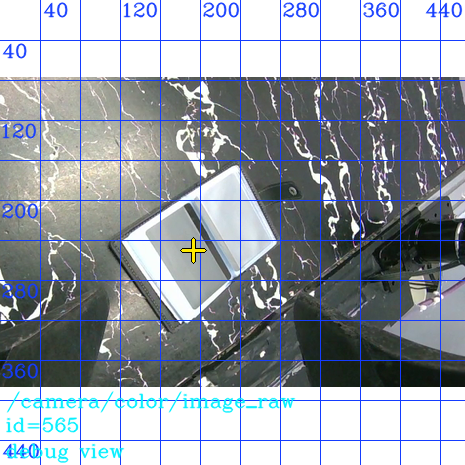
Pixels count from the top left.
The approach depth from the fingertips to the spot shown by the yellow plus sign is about eleven centimetres.
